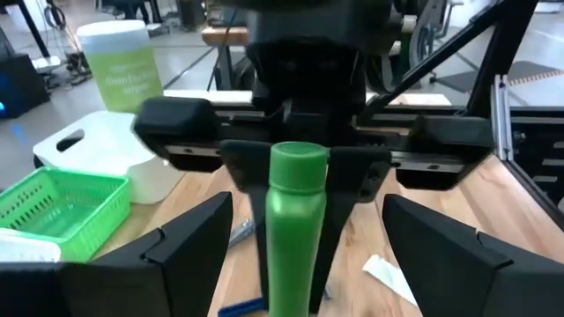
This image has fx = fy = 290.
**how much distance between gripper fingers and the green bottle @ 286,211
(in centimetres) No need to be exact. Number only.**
2

